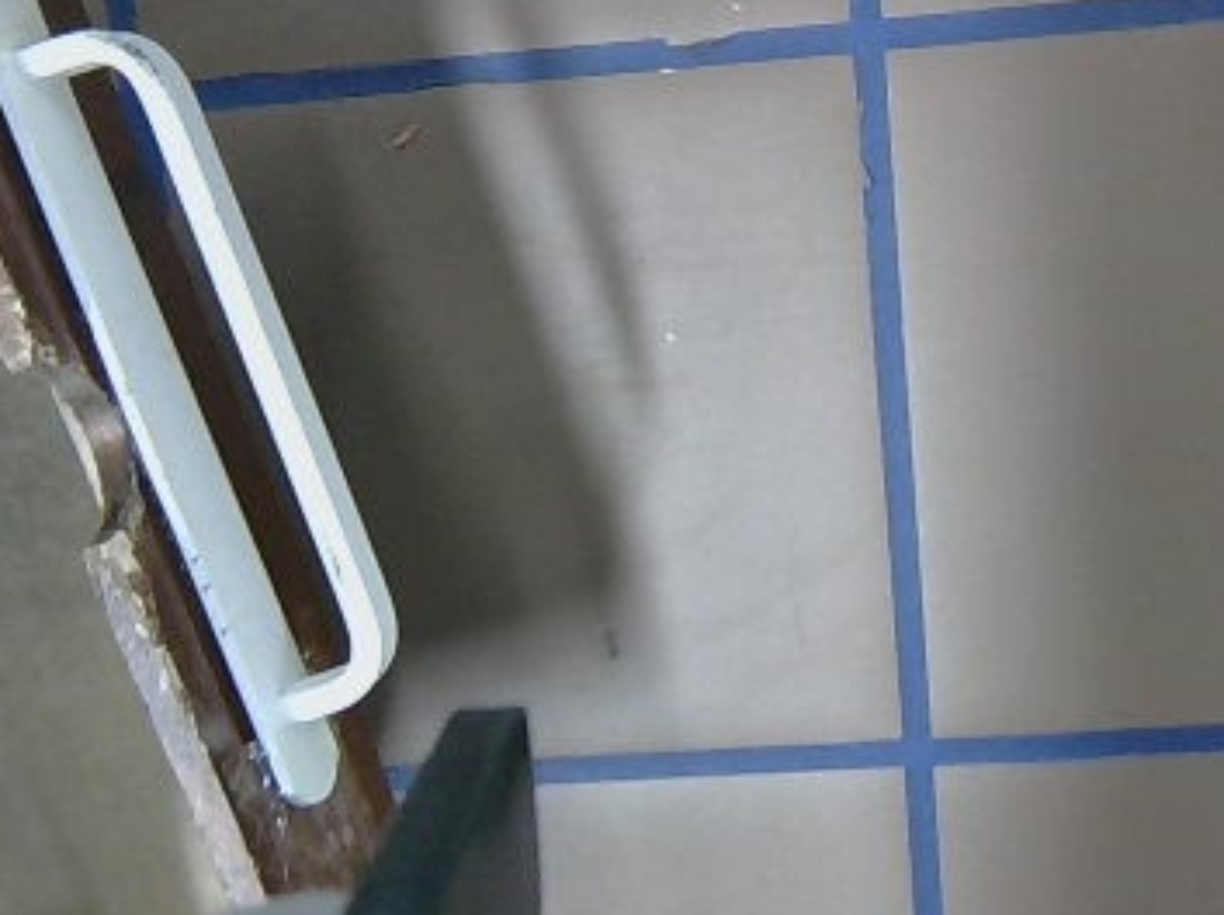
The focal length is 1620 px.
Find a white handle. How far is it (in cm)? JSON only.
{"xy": [32, 64], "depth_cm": 35.5}
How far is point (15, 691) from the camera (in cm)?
43.2
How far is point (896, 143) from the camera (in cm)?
50.6
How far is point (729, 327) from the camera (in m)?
0.522
